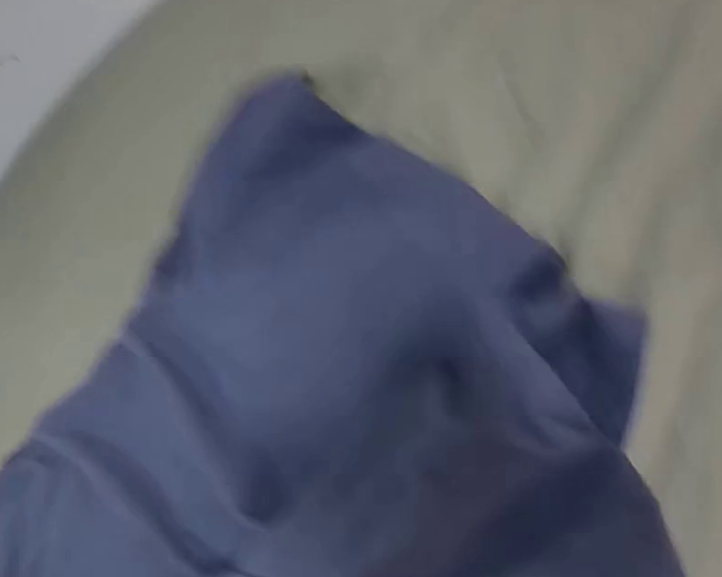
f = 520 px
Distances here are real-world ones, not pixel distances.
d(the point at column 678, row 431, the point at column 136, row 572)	32 centimeters
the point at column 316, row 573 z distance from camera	21 centimeters
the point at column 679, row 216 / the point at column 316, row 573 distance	24 centimeters
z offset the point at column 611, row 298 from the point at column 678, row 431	4 centimeters
